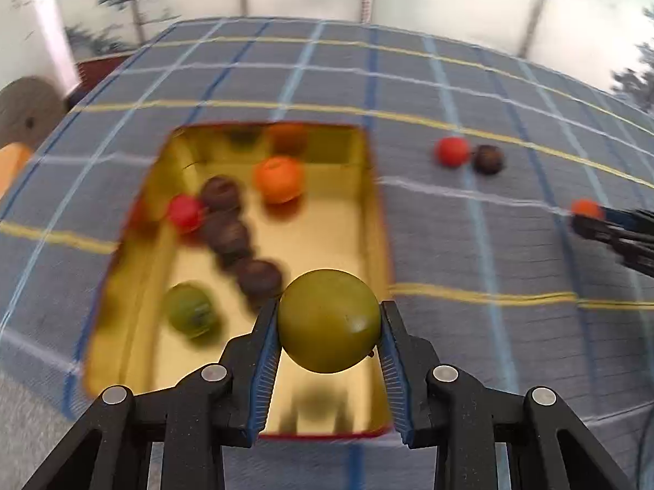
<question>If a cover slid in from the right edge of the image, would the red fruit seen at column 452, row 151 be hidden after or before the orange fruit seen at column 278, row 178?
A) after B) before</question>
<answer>B</answer>
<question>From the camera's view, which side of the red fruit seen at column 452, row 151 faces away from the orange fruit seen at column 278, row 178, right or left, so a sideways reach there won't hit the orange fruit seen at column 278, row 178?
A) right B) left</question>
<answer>A</answer>
